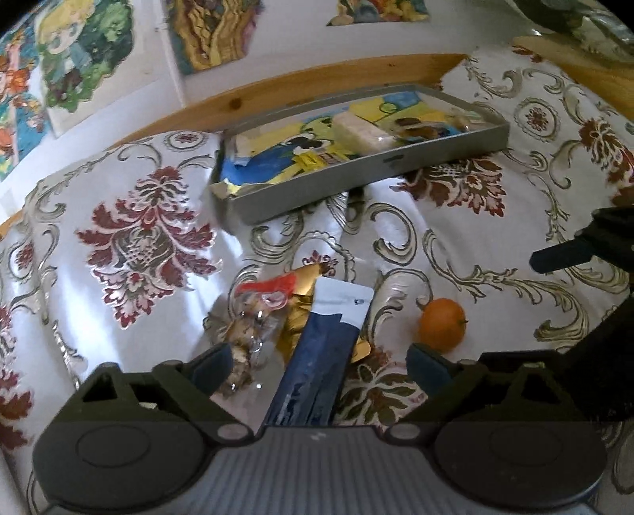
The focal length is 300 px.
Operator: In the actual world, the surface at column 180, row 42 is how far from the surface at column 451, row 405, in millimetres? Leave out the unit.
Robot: 617
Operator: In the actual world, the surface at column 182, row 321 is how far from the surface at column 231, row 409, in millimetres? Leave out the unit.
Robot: 93
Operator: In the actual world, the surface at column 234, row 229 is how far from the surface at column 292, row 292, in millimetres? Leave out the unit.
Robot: 120
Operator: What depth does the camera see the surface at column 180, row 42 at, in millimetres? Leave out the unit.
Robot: 362
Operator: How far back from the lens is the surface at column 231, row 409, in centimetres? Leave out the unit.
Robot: 16.2
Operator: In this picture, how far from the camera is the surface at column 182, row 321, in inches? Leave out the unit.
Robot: 8.7
